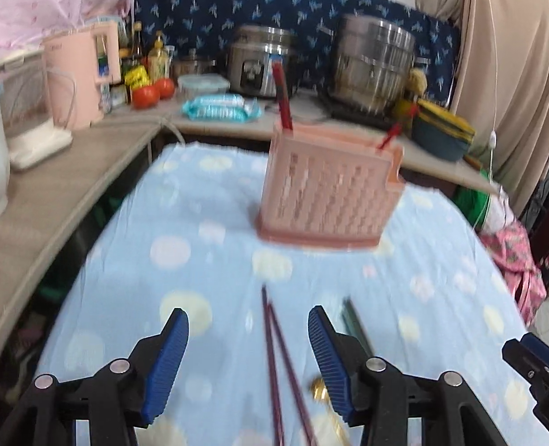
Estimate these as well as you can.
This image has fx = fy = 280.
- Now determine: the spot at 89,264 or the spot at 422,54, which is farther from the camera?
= spot at 422,54
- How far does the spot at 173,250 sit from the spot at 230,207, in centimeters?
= 11.5
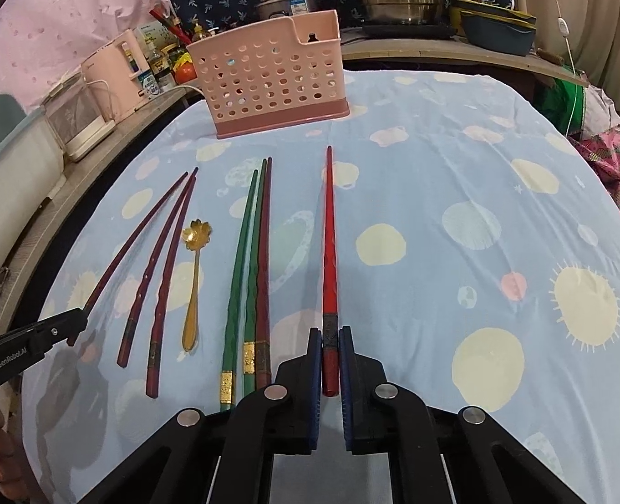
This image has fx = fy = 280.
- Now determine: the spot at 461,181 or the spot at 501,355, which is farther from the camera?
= spot at 461,181
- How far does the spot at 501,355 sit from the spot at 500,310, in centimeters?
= 2.9
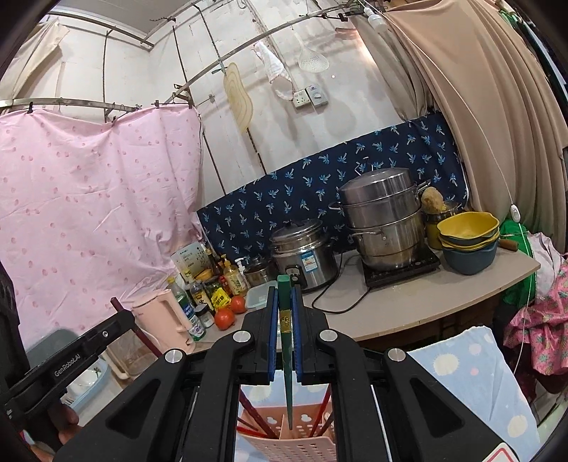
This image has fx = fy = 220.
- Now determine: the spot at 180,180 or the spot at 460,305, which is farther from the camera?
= spot at 180,180
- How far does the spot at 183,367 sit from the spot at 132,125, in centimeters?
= 124.4
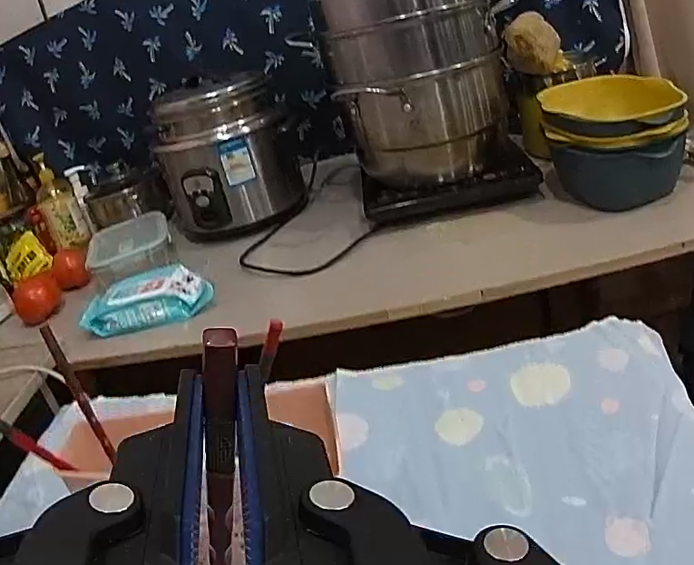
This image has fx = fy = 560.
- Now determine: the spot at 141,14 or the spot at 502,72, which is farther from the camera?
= spot at 141,14
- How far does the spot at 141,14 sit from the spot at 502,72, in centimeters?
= 73.9
